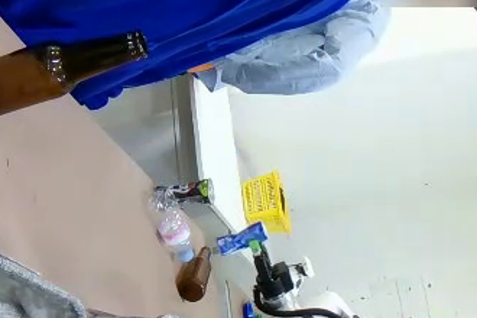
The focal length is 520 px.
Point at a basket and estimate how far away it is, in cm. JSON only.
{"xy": [262, 192], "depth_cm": 246.4}
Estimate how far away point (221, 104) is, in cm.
188.6
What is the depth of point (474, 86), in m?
2.498
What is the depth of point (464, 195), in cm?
370.9
